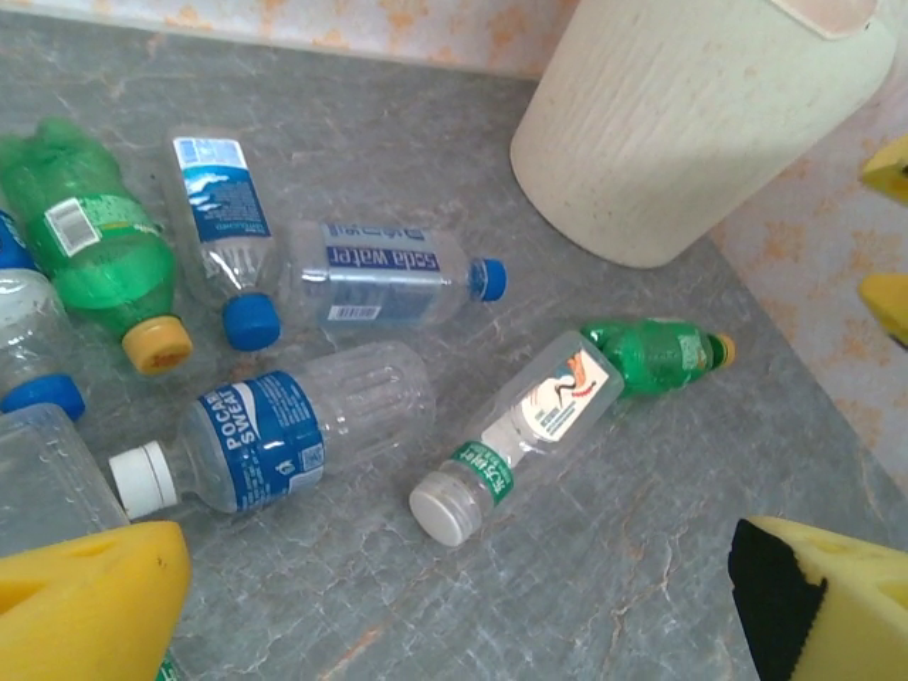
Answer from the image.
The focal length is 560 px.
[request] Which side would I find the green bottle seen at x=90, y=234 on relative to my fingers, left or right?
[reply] left
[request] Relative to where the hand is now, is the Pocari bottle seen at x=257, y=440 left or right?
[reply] left
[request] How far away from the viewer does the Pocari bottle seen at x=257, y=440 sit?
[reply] roughly 25.6 centimetres
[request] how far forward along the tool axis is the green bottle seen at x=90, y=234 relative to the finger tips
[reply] roughly 20.5 centimetres
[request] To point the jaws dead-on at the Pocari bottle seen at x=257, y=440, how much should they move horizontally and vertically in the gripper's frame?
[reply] left by 9.1 centimetres / down by 8.0 centimetres
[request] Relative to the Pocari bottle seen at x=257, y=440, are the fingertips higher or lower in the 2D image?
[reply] lower
